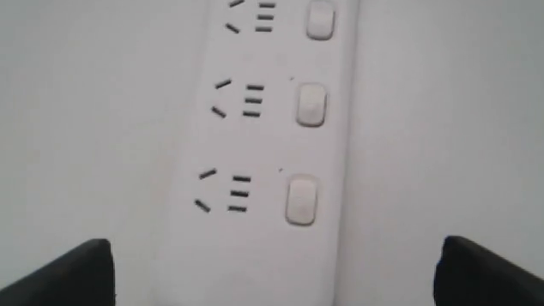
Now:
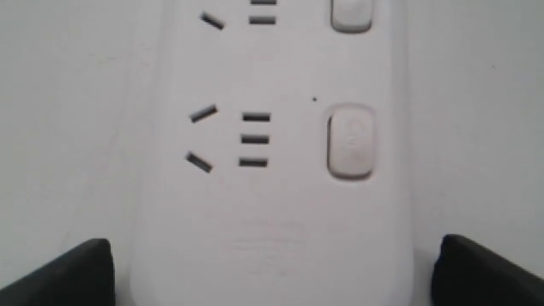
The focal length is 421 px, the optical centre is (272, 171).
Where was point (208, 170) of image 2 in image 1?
[207, 211]
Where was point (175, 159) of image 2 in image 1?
[185, 202]
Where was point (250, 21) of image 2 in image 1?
[244, 112]
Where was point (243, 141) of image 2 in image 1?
[231, 193]
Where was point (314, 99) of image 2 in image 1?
[280, 169]
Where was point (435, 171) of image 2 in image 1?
[370, 218]
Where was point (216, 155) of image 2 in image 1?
[213, 202]
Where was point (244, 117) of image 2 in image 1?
[234, 178]
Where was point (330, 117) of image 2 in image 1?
[289, 183]
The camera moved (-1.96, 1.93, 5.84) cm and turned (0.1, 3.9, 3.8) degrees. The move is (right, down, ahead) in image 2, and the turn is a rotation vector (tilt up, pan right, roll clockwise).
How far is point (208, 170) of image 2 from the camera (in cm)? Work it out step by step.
Same point in image 1: (207, 211)
Lens distortion: small
Without the rotation = (207, 211) rotated by (-0.1, -3.9, -3.8) degrees = (180, 217)
Parallax in y = 217 − 170 = 47 px
Pixels from centre = 217 − 171 = 46 px
Depth = (focal length × move down − pixels from centre × move ahead) / parallax = (421 × 1.93 − 46 × 5.84) / 47 = (812.53 − 268.64) / 47 = 543.89 / 47 = 11.6 cm
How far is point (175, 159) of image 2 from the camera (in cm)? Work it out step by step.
Same point in image 1: (185, 202)
Lens distortion: small
Without the rotation = (185, 202) rotated by (-0.1, -3.9, -3.8) degrees = (157, 210)
Parallax in y = 210 − 159 = 51 px
Pixels from centre = 210 − 171 = 39 px
Depth = (focal length × move down − pixels from centre × move ahead) / parallax = (421 × 1.93 − 39 × 5.84) / 51 = (812.53 − 227.76) / 51 = 584.77 / 51 = 11.5 cm
